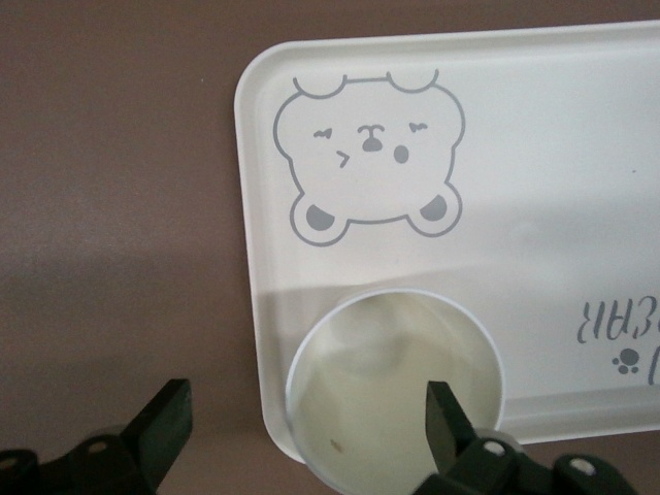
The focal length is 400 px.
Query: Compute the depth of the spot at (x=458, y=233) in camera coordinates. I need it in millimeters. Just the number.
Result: 220
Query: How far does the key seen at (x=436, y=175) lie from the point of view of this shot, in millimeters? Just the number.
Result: Not in the image
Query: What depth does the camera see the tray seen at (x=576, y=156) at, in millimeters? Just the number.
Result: 221
